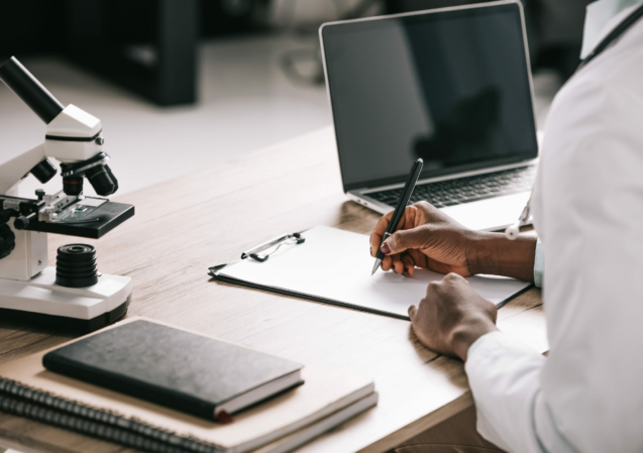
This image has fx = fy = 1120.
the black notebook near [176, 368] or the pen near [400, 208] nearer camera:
the black notebook
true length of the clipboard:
0.34 m
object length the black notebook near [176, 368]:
0.22 m
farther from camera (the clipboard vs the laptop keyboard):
the laptop keyboard
